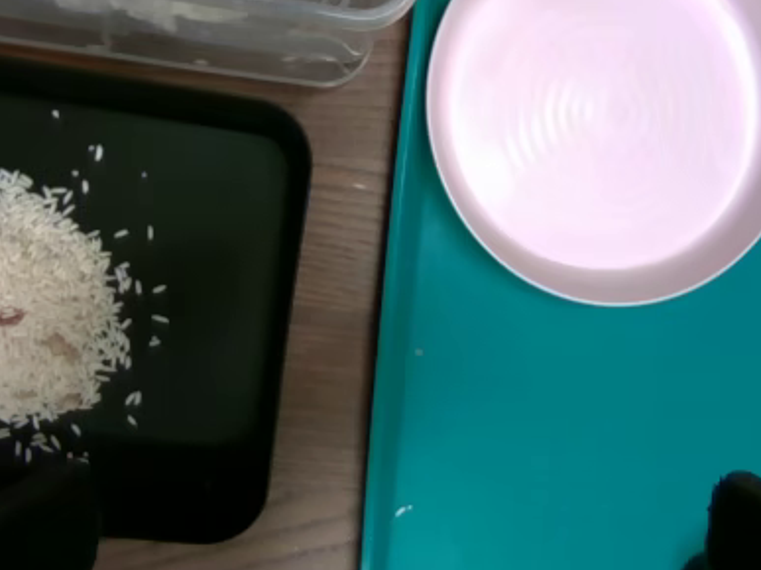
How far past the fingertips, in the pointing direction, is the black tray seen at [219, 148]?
The black tray seen at [219, 148]: 21.3cm.
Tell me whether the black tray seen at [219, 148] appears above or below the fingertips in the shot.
In the shot, the black tray seen at [219, 148] is above the fingertips.
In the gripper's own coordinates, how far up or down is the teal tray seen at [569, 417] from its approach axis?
It's 13.7cm down in the gripper's frame.
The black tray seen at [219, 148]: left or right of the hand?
I'd say left.
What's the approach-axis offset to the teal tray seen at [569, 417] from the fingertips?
Around 18.7cm forward.
